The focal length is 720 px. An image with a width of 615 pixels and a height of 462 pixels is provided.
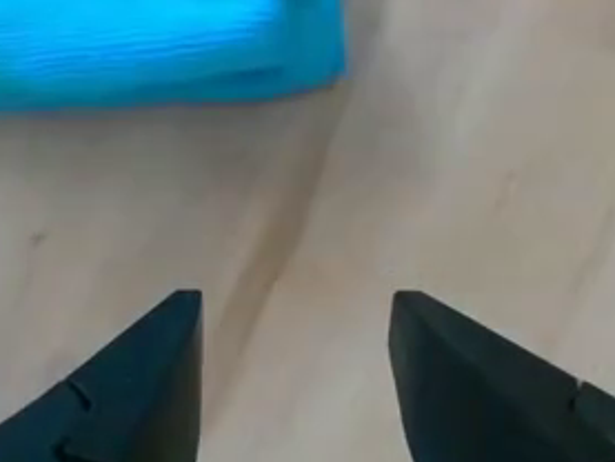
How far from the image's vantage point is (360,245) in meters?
0.207

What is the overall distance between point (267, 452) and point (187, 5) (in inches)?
4.91

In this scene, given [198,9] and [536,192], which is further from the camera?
[536,192]

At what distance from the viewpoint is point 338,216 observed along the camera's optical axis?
20.6 centimetres

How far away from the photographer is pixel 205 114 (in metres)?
0.201

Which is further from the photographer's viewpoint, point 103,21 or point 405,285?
point 405,285

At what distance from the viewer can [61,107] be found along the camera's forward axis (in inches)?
7.32

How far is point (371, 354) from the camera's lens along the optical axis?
0.684ft

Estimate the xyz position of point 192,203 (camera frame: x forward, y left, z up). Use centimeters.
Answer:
(20.2, 3.3, 0.8)

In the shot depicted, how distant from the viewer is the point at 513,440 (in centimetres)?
7.2

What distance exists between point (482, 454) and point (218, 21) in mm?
125

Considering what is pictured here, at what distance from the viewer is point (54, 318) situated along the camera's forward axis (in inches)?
7.91

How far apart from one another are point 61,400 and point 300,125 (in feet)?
0.475

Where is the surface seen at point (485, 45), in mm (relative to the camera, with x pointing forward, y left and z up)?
(207, -50, 53)

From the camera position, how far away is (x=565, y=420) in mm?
70

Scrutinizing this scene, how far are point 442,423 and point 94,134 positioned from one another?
0.144 m

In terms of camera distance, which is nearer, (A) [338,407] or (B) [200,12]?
(B) [200,12]

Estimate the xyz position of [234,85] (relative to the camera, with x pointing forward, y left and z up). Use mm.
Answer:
(188, 20, 39)

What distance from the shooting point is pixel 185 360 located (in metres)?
0.083

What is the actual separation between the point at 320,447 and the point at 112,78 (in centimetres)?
11.7

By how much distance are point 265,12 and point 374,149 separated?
54mm
